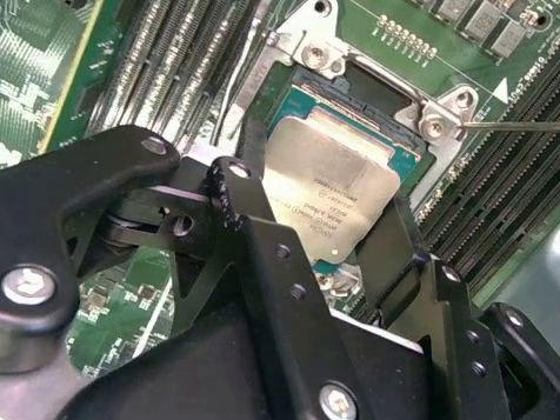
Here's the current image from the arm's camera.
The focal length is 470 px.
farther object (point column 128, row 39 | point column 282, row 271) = point column 128, row 39
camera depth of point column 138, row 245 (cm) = 10
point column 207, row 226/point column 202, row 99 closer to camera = point column 207, row 226
